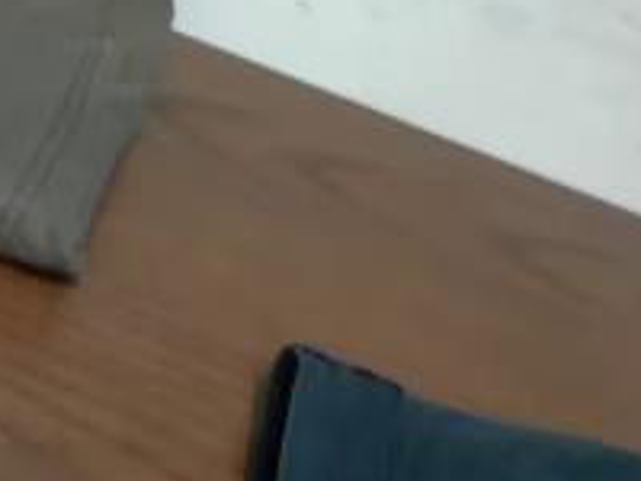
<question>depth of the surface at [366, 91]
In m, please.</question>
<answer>0.617 m.</answer>
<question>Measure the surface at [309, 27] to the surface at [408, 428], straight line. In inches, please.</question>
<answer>11.3 in.</answer>
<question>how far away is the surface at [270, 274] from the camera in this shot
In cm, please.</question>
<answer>44.2 cm.</answer>
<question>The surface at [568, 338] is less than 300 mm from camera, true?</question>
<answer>No.</answer>
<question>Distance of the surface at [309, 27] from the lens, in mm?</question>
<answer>595 mm.</answer>
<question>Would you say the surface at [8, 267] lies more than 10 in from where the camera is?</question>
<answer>Yes.</answer>
